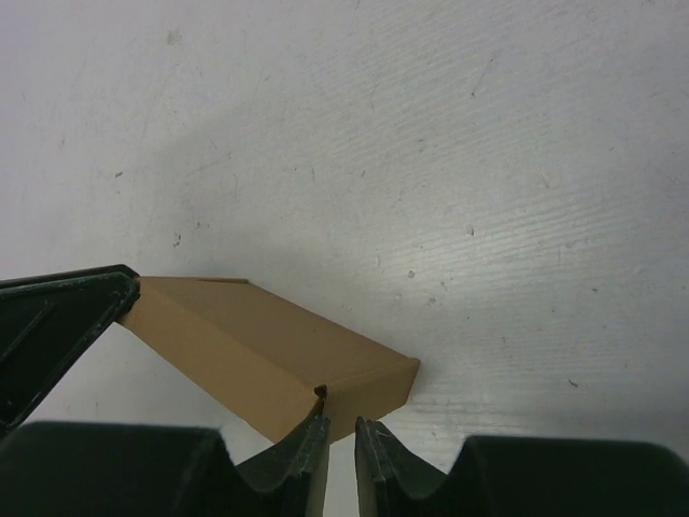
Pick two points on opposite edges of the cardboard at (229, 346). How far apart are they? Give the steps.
Physical size ~ 12.9 cm
Endpoints: (135, 303), (380, 417)
Size in pixels = sqrt((380 - 135)**2 + (417 - 303)**2) = 270 px
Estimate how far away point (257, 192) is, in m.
0.280
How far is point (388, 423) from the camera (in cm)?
22.2
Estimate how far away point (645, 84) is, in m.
0.166
